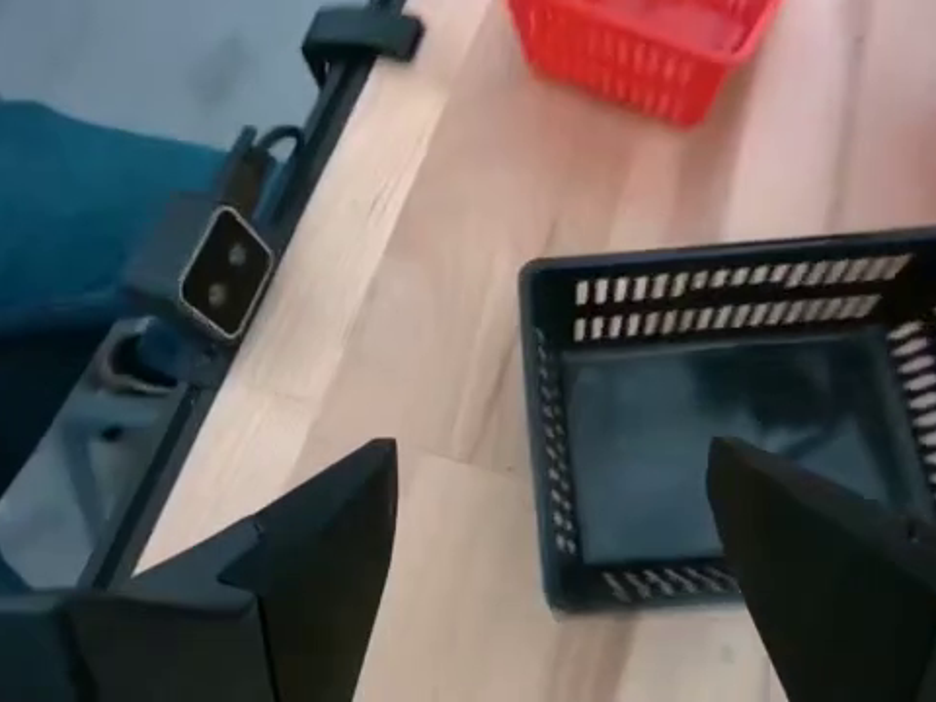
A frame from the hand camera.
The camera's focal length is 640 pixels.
Prompt: How far ahead of your fingertips is the black basket near (782, 408), counting only the way the gripper faces, in centimeters?
Response: 12.1cm

Prompt: Relative to my fingertips, how far to the side is the black basket near (782, 408), in centimeters?
Response: right 10.0cm

